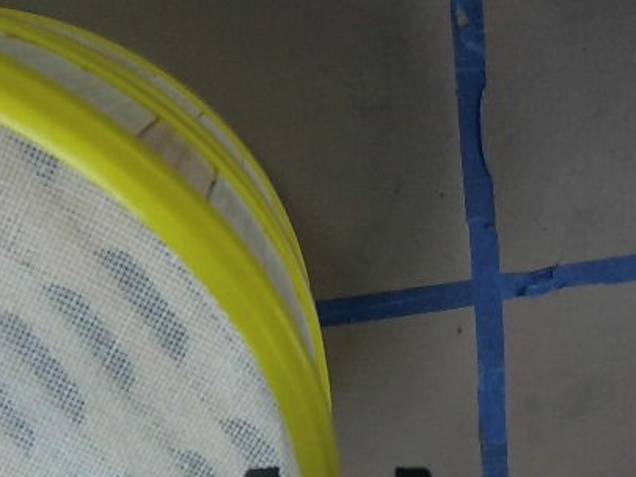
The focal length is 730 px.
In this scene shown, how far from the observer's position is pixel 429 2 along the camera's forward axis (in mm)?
232

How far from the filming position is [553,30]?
0.781ft

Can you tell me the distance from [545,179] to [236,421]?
0.141m

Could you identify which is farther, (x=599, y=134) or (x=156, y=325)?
(x=599, y=134)

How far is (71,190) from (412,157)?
126mm

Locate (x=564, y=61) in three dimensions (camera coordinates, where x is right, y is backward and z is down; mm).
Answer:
(79, -241, -57)

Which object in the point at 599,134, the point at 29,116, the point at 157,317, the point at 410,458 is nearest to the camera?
the point at 29,116

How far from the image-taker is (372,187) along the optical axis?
0.246 meters

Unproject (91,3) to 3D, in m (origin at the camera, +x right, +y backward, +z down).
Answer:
(-0.070, -0.224, -0.072)

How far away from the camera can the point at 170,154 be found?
12.9cm

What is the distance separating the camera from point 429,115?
0.242m

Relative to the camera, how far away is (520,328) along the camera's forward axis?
26.4 centimetres

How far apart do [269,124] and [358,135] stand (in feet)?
0.097

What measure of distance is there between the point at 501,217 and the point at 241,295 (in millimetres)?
151

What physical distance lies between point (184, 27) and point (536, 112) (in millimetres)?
117

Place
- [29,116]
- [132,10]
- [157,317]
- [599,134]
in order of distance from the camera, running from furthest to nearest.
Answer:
[599,134] > [132,10] > [157,317] > [29,116]

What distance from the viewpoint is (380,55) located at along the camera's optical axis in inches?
9.27

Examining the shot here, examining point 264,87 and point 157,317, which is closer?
point 157,317

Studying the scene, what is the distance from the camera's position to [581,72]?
242 mm

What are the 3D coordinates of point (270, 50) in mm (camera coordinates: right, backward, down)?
(-15, -232, -59)

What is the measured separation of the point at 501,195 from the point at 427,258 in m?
0.032

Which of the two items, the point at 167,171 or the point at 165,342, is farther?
the point at 165,342

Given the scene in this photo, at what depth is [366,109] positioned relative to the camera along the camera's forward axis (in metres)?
0.239
